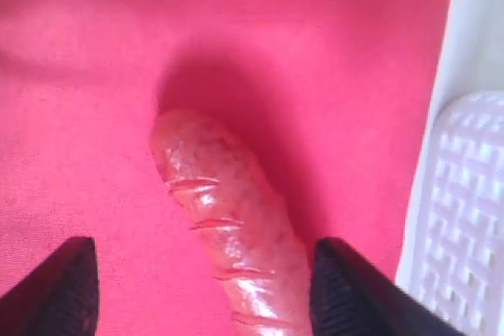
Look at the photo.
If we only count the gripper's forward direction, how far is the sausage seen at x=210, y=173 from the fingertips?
2.5 cm
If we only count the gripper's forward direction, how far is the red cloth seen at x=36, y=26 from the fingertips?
5.1 cm
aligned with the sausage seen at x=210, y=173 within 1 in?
yes
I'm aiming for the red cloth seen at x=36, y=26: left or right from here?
left
